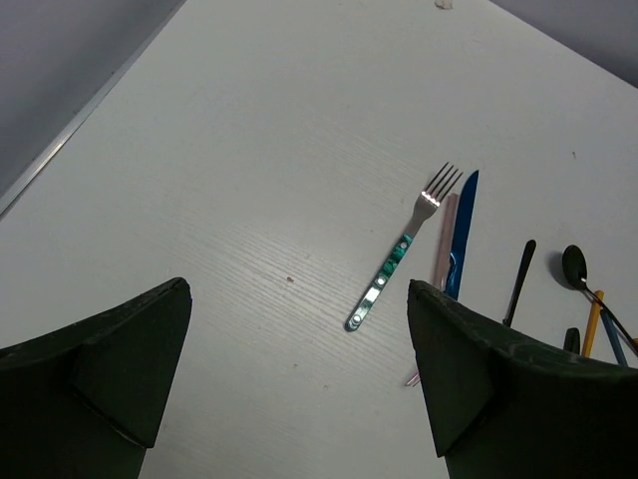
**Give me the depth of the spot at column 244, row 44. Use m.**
Close to 0.442 metres.

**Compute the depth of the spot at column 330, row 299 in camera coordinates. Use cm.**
Roughly 38.3 centimetres.

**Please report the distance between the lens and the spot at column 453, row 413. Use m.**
Somewhere near 0.099 metres.

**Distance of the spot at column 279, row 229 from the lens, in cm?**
It's roughly 39.2 centimetres from the lens.

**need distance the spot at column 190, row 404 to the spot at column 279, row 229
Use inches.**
The distance is about 7.0 inches.

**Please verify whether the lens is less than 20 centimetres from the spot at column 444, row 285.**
No

